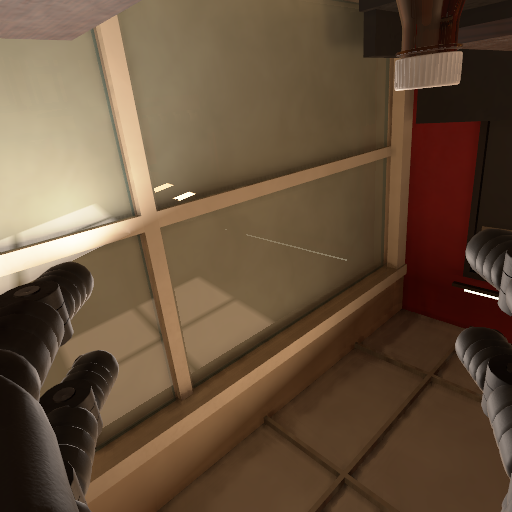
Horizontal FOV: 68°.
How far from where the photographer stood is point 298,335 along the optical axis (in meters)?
2.64

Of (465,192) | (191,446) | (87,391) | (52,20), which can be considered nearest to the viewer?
(87,391)

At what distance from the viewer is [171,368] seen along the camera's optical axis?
2.10m

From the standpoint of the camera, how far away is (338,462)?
2449 mm

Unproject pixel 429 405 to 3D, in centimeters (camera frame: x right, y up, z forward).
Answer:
(130.0, -112.0, 281.5)

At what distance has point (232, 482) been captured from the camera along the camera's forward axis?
239.1cm

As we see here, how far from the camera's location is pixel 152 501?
2225 mm

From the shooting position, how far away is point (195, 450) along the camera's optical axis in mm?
2382

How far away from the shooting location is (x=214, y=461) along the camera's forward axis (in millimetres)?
2528

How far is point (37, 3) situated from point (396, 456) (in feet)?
9.24

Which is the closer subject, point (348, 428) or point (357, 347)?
point (348, 428)

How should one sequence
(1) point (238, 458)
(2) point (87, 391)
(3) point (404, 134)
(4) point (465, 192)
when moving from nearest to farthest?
(2) point (87, 391) → (1) point (238, 458) → (3) point (404, 134) → (4) point (465, 192)

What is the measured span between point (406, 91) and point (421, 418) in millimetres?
2467

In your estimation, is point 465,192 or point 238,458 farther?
point 465,192

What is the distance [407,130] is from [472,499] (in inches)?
101.91

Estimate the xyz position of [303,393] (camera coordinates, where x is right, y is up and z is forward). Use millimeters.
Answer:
(387, -1119, 3058)

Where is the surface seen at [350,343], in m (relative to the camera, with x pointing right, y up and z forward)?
(0.874, -0.810, 3.477)

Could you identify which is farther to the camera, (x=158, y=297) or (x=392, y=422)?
(x=392, y=422)

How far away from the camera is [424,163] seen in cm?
343.1

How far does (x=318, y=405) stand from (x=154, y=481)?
1308mm

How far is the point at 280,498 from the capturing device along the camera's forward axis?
2264 mm

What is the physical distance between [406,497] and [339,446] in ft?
1.61

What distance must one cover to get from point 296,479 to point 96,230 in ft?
6.36
